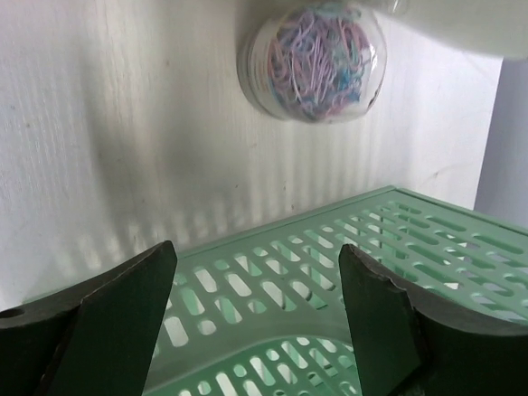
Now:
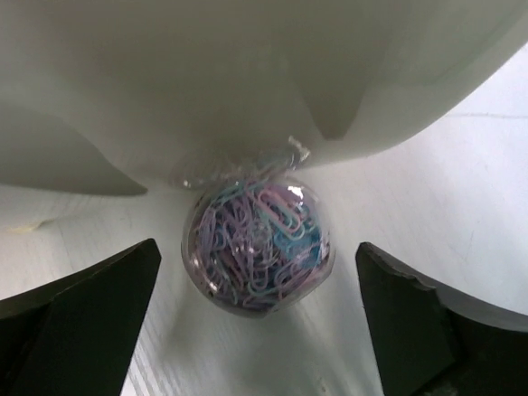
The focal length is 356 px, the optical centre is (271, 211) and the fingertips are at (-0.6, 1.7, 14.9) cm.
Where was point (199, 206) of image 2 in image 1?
[300, 3]
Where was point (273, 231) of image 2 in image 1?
[342, 61]
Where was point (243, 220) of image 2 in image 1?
[332, 41]
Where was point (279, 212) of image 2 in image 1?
[351, 48]
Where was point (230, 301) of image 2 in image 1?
[289, 98]
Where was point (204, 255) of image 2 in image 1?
[285, 50]
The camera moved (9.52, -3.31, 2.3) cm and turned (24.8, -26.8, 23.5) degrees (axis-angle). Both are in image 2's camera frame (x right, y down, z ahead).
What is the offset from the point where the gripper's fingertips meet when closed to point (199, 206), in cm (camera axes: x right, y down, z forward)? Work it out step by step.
Match in image 1: (300, 3)
Lens distortion: small
Without the rotation = (300, 3) rotated by (-24.8, 26.8, -23.5) degrees = (410, 136)
Shift in x = 410 - 199 = 211 px
Pixels from centre = 410 - 271 = 139 px
Depth = (focal length · move right - pixels from centre · move ahead) / shift = (356 · 9.52 - 139 · 2.3) / 211 = (3389.12 - 319.7) / 211 = 3069.42 / 211 = 14.5 cm
Right of the camera = (x - centre x) · depth / focal length = (199 - 271) · 14.5 / 356 = -2.9 cm
Down from the camera = (y - centre y) · depth / focal length = (206 - 211) · 14.5 / 356 = -0.2 cm
From the fingertips = (right, down, depth) - fingertips = (-2.9, -0.2, 14.5) - (-0.6, 1.7, 14.9) = (-2.3, -1.9, -0.4) cm
Would closing now pinch that exact spot? maybe
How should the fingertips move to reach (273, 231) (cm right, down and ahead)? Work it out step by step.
Match in image 1: (342, 61)
Lens distortion: small
Without the rotation = (342, 61) rotated by (-24.8, 26.8, -23.5) degrees = (481, 157)
Shift in x = 481 - 273 = 208 px
Pixels from centre = 481 - 271 = 210 px
Depth = (focal length · move right - pixels from centre · move ahead) / shift = (356 · 9.52 - 210 · 2.3) / 208 = (3389.12 - 483) / 208 = 2906.12 / 208 = 14.0 cm
Right of the camera = (x - centre x) · depth / focal length = (273 - 271) · 14.0 / 356 = 0.1 cm
Down from the camera = (y - centre y) · depth / focal length = (231 - 211) · 14.0 / 356 = 0.8 cm
From the fingertips = (right, down, depth) - fingertips = (0.1, 0.8, 14.0) - (-0.6, 1.7, 14.9) = (0.7, -0.9, -0.9) cm
Would closing now pinch that exact spot? maybe
